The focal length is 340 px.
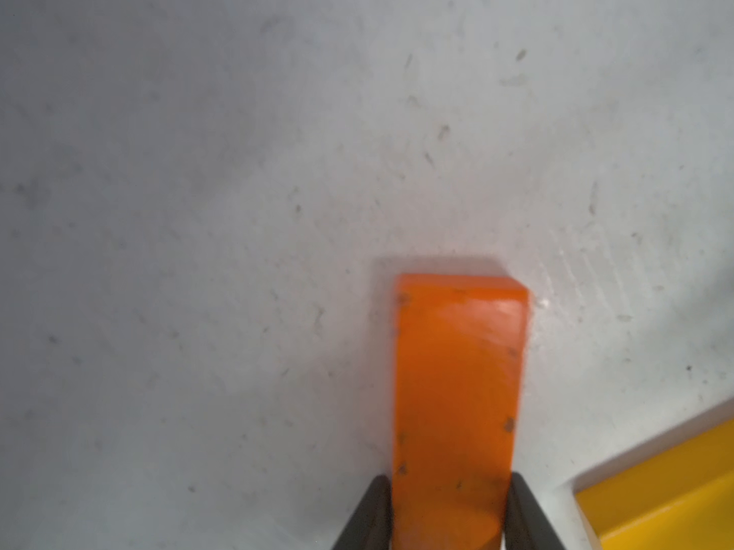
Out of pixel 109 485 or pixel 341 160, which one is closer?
pixel 341 160

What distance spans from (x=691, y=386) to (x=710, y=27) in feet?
0.267

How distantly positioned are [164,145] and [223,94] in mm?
15

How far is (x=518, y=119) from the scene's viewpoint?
0.068 meters

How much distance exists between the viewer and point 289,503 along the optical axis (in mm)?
95

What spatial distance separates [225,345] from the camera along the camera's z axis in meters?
0.085

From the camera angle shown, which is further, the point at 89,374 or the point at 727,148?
the point at 89,374

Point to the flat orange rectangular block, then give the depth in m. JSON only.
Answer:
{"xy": [460, 377], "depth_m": 0.069}

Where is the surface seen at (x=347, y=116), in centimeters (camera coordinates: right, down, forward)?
(-0.3, -3.0, 7.1)

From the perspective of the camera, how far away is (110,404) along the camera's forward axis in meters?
0.090

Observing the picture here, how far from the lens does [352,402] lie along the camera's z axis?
0.087 m

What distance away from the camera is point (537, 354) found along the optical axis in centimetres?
8.0

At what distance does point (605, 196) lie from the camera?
0.228 ft

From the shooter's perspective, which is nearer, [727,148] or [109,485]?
[727,148]

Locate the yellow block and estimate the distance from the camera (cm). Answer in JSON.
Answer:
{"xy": [694, 492], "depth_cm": 7.2}

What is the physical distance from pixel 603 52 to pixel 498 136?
0.026m

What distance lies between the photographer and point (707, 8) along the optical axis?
0.060m

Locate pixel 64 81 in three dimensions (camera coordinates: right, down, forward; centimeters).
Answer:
(-5.4, -3.3, 7.5)

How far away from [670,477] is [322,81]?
12.6cm
